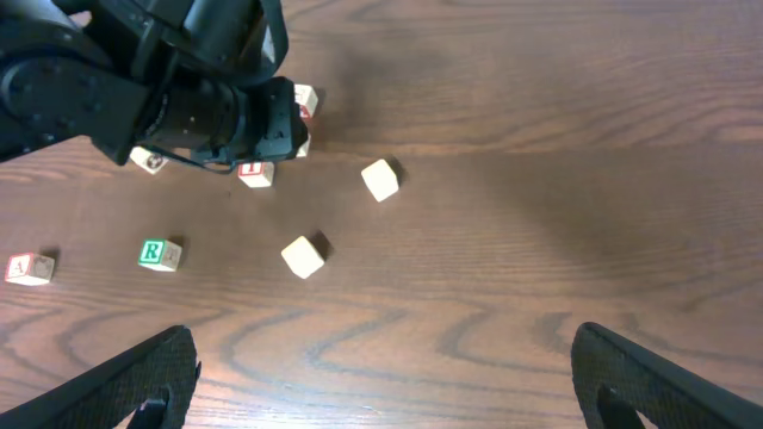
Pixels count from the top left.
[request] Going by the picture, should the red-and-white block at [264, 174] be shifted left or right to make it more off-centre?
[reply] Left
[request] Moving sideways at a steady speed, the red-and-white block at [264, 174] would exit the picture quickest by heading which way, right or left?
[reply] Left
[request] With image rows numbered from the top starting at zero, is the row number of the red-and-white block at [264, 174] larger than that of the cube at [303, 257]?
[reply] No
